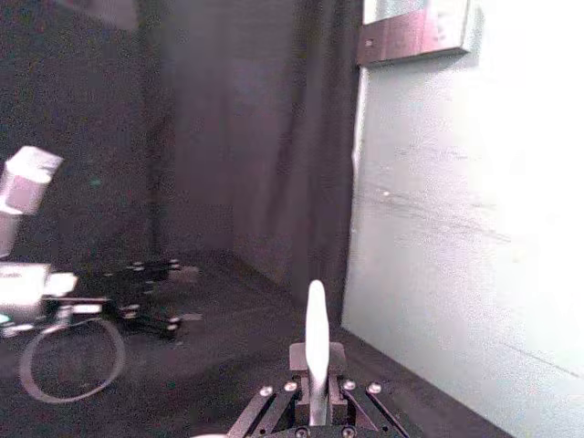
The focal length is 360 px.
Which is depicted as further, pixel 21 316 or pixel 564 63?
pixel 564 63

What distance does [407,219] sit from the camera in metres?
0.798

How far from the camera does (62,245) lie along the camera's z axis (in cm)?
74.1

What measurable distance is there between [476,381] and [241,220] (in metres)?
0.612

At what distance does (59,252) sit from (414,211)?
75.8 cm

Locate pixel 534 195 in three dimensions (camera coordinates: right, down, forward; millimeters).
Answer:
(406, -40, 596)

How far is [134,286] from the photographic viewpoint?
38.5 cm

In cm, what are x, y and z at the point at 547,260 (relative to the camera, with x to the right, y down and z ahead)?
(42.4, 6.7, 58.8)

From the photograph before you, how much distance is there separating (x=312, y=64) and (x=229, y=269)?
0.503m

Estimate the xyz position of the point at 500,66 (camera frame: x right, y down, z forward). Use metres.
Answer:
(0.363, -0.267, 0.619)

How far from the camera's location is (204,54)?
29.39 inches

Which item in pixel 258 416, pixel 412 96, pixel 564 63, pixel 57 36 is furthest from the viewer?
pixel 412 96

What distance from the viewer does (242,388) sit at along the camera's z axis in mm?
423

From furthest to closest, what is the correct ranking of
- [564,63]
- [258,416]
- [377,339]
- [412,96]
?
[377,339]
[412,96]
[564,63]
[258,416]

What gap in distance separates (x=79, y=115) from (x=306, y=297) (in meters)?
0.665

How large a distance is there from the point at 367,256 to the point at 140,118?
1.985 ft

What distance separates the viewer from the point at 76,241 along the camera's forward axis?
750 mm

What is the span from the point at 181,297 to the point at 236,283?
114mm

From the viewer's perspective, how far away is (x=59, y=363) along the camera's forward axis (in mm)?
435

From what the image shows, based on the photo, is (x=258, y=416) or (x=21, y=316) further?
(x=21, y=316)

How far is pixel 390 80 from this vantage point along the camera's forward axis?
80.2 centimetres

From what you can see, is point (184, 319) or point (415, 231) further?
point (415, 231)

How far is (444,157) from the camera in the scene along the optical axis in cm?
71.6
